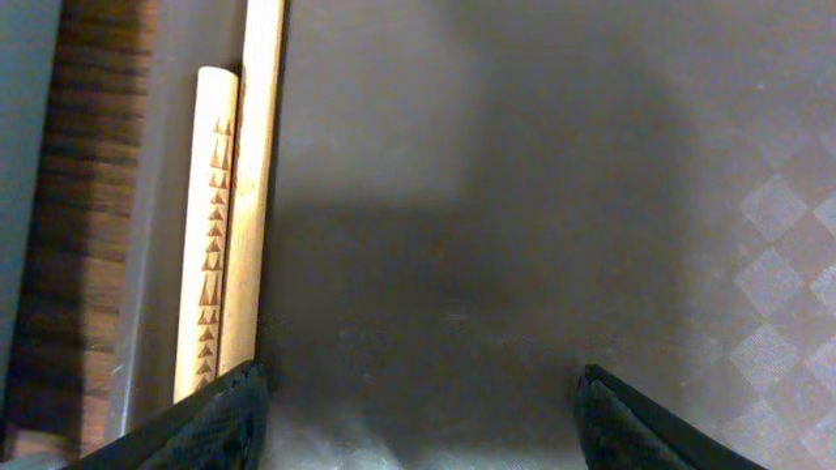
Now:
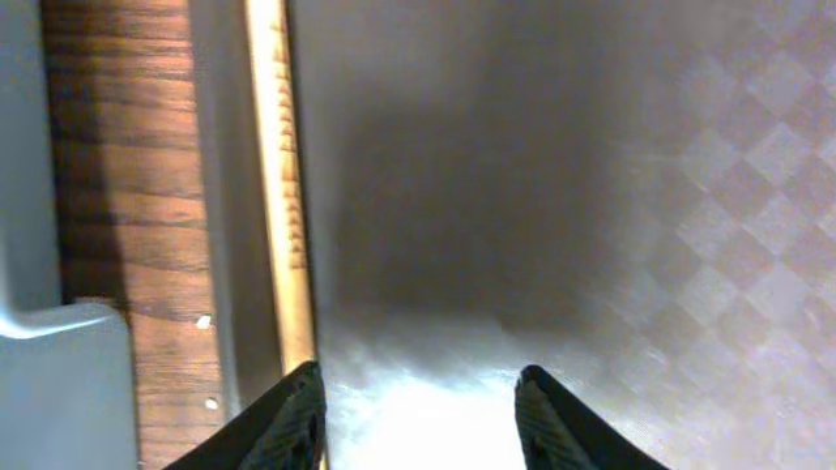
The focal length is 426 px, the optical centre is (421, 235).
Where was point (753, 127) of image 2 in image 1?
[801, 330]
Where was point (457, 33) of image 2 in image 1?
[498, 192]
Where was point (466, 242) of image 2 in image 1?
[483, 419]
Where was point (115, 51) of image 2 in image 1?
[124, 160]
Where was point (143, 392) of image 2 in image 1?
out of view
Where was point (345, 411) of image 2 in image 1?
out of view
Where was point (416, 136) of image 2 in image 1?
[440, 296]
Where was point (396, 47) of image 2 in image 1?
[431, 198]
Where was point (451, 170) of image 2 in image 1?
[475, 337]
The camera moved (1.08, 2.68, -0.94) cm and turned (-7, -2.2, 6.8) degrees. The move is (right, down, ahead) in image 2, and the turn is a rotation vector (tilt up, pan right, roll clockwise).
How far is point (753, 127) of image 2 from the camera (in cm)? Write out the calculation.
Same point in image 1: (801, 330)
Lens distortion: small
With the camera's turn undone = (801, 330) rotated by (7, 2.2, -6.8) degrees = (832, 232)
Parallax in y = 232 − 127 = 105 px
Pixels from centre = 232 − 235 = -3 px
Depth = (focal length × move down − pixels from centre × move ahead) ÷ parallax = (426 × 2.68 − (-3) × (-0.94)) ÷ 105 = (1141.68 − 2.82) ÷ 105 = 1138.86 ÷ 105 = 10.8 cm
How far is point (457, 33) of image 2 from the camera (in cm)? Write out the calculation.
Same point in image 1: (498, 192)
Lens distortion: small
With the camera's turn undone = (498, 192) rotated by (7, 2.2, -6.8) degrees = (508, 128)
Parallax in y = 128 − 33 = 95 px
Pixels from centre = 128 − 235 = -107 px
Depth = (focal length × move down − pixels from centre × move ahead) ÷ parallax = (426 × 2.68 − (-107) × (-0.94)) ÷ 95 = (1141.68 − 100.58) ÷ 95 = 1041.1 ÷ 95 = 11.0 cm
